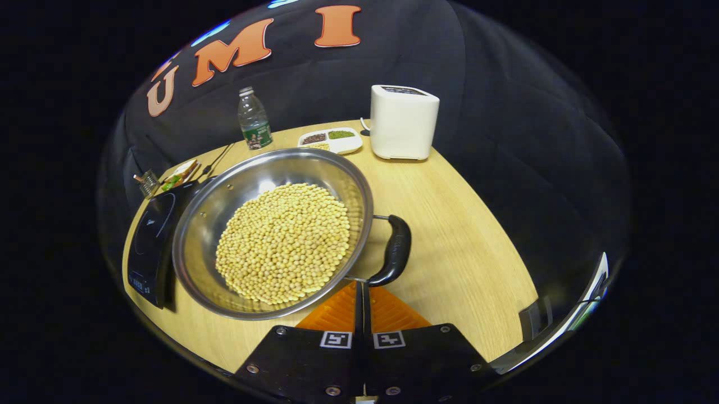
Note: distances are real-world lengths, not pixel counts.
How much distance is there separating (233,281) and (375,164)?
0.332 metres

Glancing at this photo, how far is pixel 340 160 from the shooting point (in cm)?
23.1

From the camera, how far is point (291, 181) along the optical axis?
275mm

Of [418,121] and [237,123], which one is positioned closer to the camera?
[418,121]

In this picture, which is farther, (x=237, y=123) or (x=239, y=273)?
(x=237, y=123)

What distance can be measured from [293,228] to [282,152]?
0.143 m

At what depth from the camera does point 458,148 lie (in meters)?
0.675

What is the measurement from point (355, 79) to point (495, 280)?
737 millimetres

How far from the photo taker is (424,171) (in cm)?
32.3

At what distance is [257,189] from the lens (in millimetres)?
264

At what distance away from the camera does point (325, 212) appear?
0.231 meters

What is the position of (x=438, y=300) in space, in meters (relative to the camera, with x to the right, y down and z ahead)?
(0.084, 0.114, 0.155)

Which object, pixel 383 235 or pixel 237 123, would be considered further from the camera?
pixel 237 123

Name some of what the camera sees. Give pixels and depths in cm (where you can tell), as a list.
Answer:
- induction cooktop [148, 238]
- white appliance [404, 121]: 28.1 cm
- pot [236, 194]: 24.6 cm
- tabletop [461, 247]: 20.2 cm
- bottle [253, 119]: 27.5 cm
- tray [331, 140]: 41.2 cm

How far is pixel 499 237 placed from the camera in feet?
0.668

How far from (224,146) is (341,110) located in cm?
48.8

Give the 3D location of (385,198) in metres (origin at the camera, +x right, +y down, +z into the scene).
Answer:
(0.039, -0.014, 0.276)

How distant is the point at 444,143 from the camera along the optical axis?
2.353 feet
